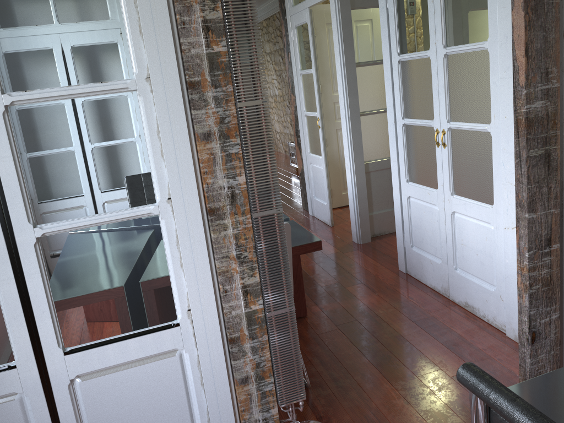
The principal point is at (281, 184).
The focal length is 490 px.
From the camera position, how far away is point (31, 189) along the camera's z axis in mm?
1583

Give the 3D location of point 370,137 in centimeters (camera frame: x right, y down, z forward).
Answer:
(80, -43, 444)

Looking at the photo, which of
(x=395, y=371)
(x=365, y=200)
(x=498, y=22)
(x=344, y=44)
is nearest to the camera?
(x=498, y=22)

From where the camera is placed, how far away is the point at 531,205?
2070 mm

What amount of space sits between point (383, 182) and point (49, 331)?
342 centimetres

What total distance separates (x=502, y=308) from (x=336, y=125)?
3180mm

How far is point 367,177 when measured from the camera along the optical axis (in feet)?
14.8

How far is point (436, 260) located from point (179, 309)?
2.09 m

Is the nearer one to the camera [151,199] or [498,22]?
[151,199]

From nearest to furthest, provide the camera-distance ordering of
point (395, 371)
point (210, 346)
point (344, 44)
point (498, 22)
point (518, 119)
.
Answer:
point (210, 346) → point (518, 119) → point (498, 22) → point (395, 371) → point (344, 44)

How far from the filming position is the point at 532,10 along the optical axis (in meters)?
1.91

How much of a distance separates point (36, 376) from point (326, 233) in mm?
3458

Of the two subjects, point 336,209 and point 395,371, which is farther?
point 336,209

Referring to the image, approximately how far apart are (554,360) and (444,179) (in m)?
1.18

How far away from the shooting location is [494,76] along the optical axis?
8.15 feet

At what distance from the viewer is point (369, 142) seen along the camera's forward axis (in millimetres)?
4447

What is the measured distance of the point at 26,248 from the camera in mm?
1594

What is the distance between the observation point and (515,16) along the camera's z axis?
194 cm

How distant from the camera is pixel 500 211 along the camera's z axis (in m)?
2.62

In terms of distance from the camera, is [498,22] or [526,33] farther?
[498,22]

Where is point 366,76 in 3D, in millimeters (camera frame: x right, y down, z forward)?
(751, -953, 4329)

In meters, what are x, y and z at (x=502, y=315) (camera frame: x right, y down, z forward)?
(1.25, 0.74, 2.76)

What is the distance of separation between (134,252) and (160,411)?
634 mm
